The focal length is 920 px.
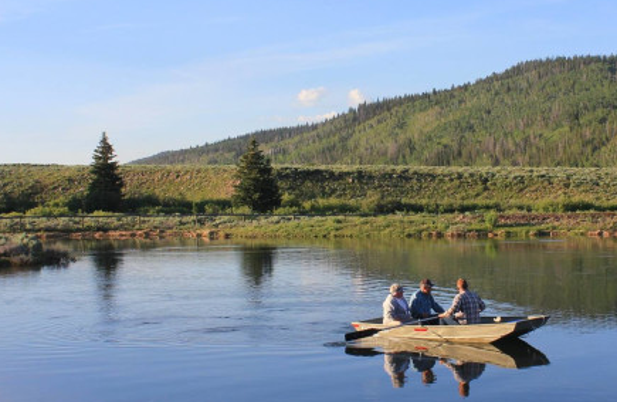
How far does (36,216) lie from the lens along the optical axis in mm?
75064

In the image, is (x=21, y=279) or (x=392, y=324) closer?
(x=392, y=324)

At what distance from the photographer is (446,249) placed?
152ft

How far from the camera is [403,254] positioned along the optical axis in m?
43.6

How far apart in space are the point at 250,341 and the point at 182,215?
185 feet

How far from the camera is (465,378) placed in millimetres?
17298

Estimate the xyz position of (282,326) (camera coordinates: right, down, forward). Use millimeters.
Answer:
(-622, 3125, 23319)

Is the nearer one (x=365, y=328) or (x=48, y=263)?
(x=365, y=328)

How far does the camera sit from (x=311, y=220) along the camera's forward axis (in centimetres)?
6475

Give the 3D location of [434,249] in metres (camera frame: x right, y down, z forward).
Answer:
(6.41, 2.46, 46.51)

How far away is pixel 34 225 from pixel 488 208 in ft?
114

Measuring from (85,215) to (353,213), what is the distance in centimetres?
2160

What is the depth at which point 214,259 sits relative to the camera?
43.6 metres

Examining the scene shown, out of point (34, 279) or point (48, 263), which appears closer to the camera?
point (34, 279)

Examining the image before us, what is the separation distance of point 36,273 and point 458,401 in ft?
85.5

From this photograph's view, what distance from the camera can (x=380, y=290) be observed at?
29.7 m

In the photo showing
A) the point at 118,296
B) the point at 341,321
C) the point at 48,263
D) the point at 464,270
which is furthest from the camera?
the point at 48,263

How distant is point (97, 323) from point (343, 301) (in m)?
7.04

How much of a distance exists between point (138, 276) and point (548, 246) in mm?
21660

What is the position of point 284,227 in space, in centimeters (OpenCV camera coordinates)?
(-158, 181, 6234)

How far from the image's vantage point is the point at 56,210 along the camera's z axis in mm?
78512

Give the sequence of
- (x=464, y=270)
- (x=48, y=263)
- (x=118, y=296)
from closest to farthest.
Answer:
(x=118, y=296), (x=464, y=270), (x=48, y=263)

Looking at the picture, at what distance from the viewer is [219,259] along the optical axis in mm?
43481
